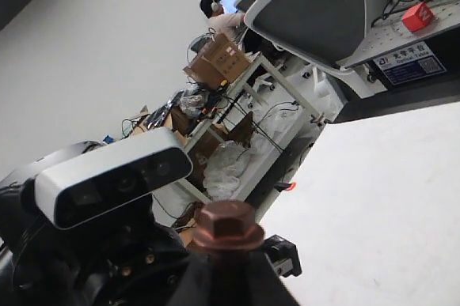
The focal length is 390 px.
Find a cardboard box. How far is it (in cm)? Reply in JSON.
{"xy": [220, 61], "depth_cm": 254.4}
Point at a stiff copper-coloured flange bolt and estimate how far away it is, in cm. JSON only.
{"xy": [227, 232], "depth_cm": 9.9}
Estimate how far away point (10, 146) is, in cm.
361.6
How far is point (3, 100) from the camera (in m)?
3.600
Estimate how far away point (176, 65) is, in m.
4.078
